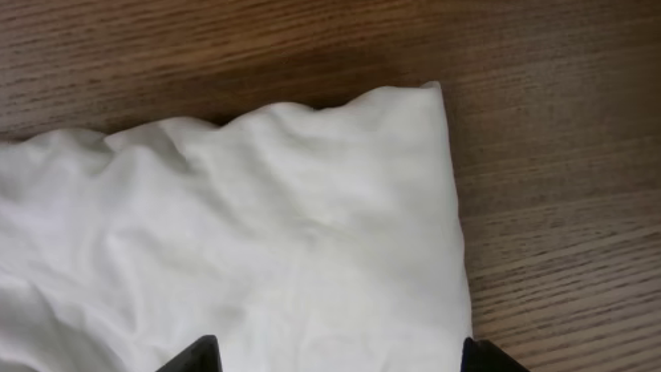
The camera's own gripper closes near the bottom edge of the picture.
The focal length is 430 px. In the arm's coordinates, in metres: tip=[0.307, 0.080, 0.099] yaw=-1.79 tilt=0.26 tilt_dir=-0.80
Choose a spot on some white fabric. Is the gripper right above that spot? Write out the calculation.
White fabric: pixel (259, 231)
Where the gripper would land: (320, 234)
Offset right in the image ≈ -0.026 m
Offset up in the image ≈ 0.002 m
Image right, in the arm's axes = (cos(yaw), sin(yaw)) = (cos(-1.79), sin(-1.79)) = (-0.217, -0.976)
Image up, in the arm's axes = (-sin(yaw), cos(yaw)) = (0.976, -0.217)
Move = offset right × image right + offset up × image up = -0.026 × (-0.217, -0.976) + 0.002 × (0.976, -0.217) = (0.008, 0.025) m
Goal = tip + move = (0.307, 0.080) + (0.008, 0.025) = (0.315, 0.105) m
Length of the move = √(0.008² + 0.025²) = 0.026 m
Lined up (within 0.02 m)? 0.026 ≥ 0.02, so no
